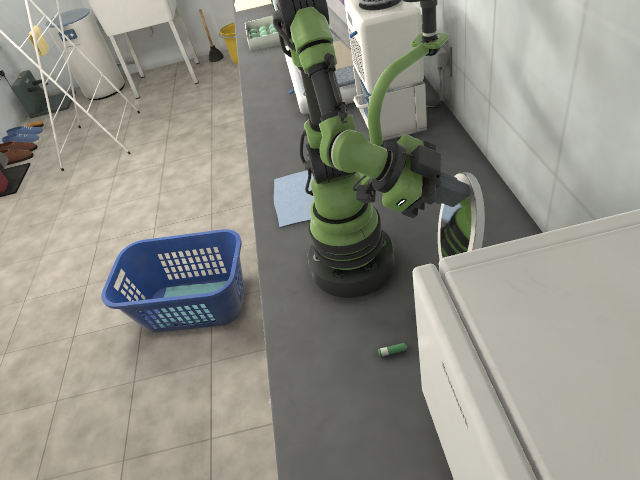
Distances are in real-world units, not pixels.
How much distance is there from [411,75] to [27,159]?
3.399 meters

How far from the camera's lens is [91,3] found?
3.530 m

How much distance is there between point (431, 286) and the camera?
54.3 cm

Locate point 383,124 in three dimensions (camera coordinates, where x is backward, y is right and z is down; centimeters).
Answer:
(-133.0, 17.1, -31.1)

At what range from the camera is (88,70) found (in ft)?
13.168

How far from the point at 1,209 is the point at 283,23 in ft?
10.695

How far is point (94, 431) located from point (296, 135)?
4.574 feet

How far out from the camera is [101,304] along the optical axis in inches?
94.77

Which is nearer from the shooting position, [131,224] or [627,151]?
[627,151]

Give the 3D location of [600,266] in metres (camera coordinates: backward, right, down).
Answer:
(-0.518, 0.295, 0.028)

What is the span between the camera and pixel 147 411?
6.332 ft

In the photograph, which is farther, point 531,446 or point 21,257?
point 21,257

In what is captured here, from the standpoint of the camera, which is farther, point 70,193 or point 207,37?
point 207,37

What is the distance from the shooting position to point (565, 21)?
76.2cm

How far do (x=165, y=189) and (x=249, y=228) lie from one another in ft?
2.465

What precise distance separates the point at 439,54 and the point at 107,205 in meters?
2.370

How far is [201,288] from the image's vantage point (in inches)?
92.02

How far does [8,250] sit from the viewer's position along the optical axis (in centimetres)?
287.2

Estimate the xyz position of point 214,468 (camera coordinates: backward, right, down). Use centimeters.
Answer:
(-171.7, -36.7, 79.5)

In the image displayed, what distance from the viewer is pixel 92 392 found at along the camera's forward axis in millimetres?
2043

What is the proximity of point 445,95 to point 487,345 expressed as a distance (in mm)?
1105

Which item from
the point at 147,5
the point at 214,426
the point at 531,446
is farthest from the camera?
the point at 147,5

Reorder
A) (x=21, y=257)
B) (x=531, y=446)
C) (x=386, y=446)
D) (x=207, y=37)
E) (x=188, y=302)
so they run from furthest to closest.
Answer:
(x=207, y=37) → (x=21, y=257) → (x=188, y=302) → (x=386, y=446) → (x=531, y=446)
